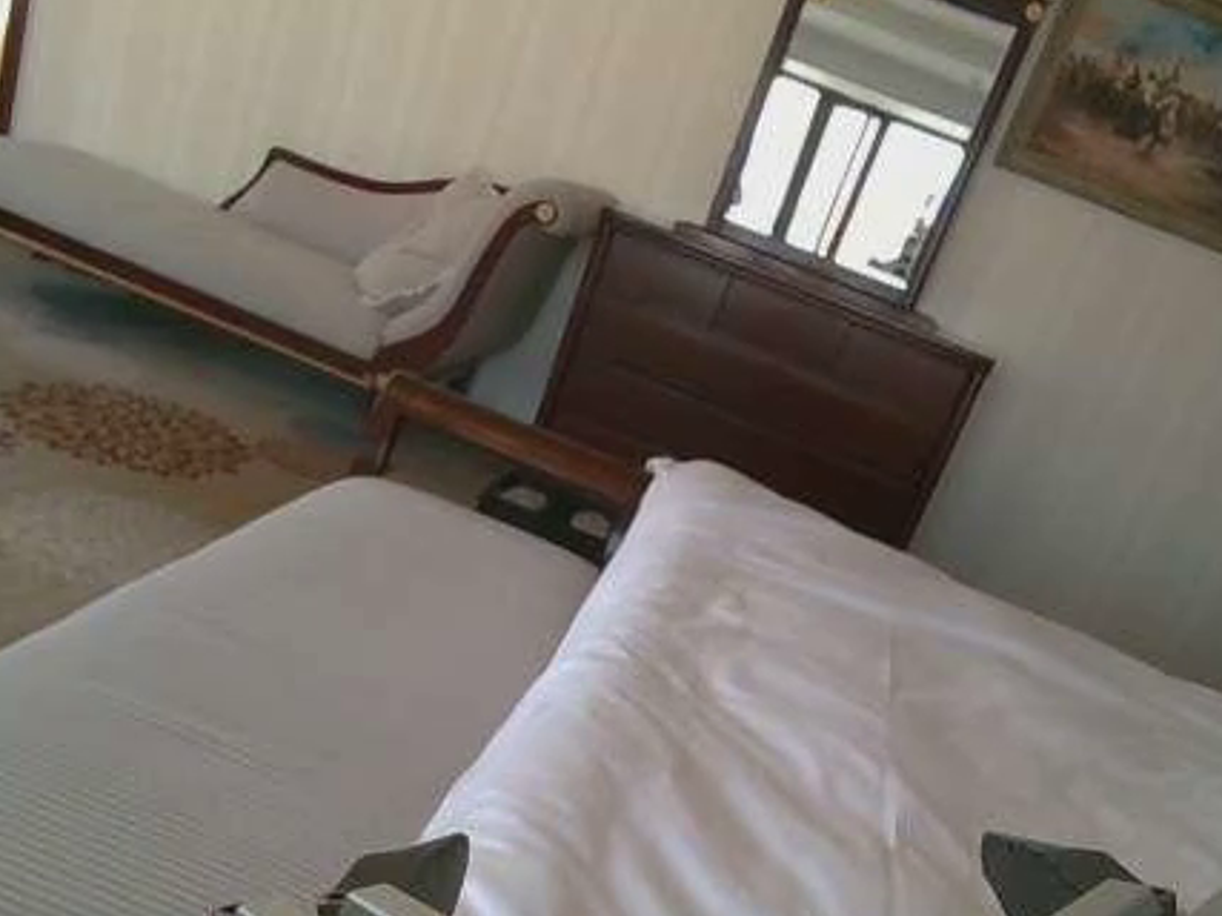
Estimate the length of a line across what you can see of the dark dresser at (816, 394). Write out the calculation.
Real size ≈ 113.7 cm
Edge pixels: (574, 314), (954, 440)
Apparent size = √((954 - 574)² + (440 - 314)²) = 400 px
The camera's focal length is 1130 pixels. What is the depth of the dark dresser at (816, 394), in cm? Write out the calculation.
Distance = focal length × real size / apparent size = 1130 × 113.7 / 400 = 321.2 cm
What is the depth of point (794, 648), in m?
1.222
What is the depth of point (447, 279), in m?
3.007
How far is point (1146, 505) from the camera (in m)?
3.616
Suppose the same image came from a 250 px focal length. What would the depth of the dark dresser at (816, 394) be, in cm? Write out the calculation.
Distance = focal length × real size / apparent size = 250 × 113.7 / 400 = 71.1 cm
